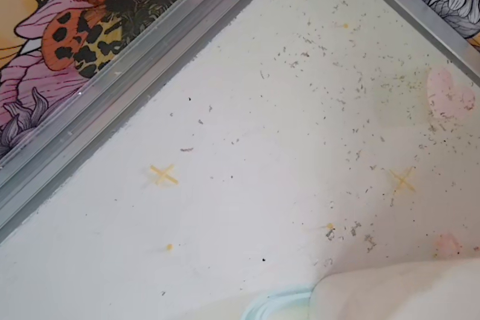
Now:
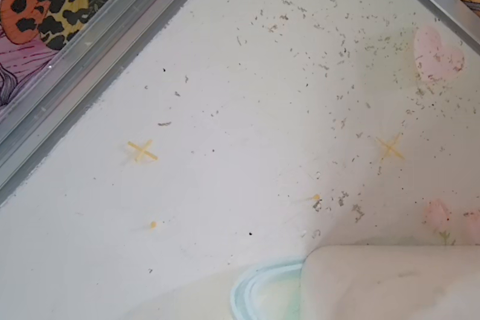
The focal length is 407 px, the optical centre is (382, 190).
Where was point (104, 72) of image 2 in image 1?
[131, 100]
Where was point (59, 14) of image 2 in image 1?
[94, 44]
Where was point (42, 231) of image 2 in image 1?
[59, 250]
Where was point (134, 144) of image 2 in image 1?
[156, 168]
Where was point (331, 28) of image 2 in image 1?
[349, 66]
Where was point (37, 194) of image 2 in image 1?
[58, 213]
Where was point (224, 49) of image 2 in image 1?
[247, 82]
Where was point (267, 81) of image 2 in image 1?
[287, 113]
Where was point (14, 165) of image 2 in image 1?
[38, 184]
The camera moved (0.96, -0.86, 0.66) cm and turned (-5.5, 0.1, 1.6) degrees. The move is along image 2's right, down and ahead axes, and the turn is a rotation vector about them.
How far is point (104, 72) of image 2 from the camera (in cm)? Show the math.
Match in image 1: (131, 100)
Lens distortion: small, but non-square pixels can throw off triangulation
Depth by eye ≈ 32.0 cm
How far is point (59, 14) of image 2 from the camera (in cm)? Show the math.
Match in image 1: (94, 44)
Lens distortion: small, but non-square pixels can throw off triangulation
Depth by eye ≈ 30.1 cm
